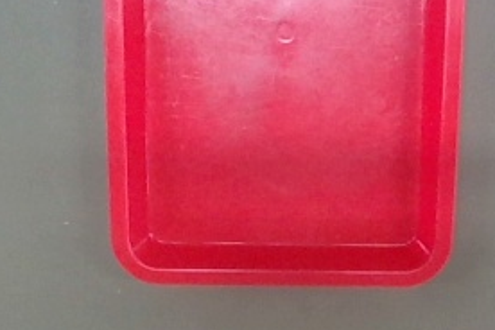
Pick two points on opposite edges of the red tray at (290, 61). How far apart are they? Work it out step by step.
Actual size ≈ 26.2 cm
Edges: (107, 59), (459, 64)
Size in the image = √((459 - 107)² + (64 - 59)²) = 352 px
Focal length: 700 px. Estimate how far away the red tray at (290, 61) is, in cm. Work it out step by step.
Distance from the camera = focal length · actual size / size in the image = 700 · 26.2 / 352 = 52.1 cm
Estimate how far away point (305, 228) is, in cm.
56.6
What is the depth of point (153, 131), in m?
0.552
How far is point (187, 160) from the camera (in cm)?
55.6
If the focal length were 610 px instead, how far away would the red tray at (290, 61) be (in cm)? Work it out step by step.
Distance from the camera = focal length · actual size / size in the image = 610 · 26.2 / 352 = 45.4 cm
